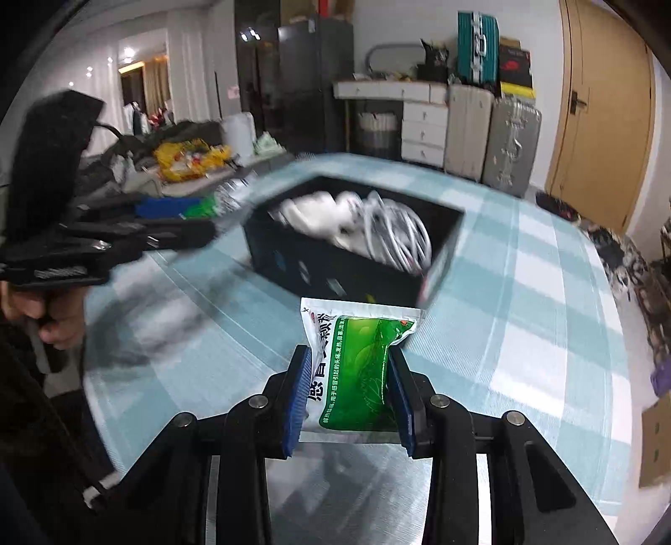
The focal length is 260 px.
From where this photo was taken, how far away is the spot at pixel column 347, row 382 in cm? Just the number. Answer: 10.8
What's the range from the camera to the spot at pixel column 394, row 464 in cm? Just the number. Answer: 13.2
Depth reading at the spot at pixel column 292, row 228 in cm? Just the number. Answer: 18.4
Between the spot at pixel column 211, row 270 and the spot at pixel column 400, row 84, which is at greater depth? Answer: spot at pixel column 400, row 84
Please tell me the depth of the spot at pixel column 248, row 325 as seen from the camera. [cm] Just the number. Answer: 21.3
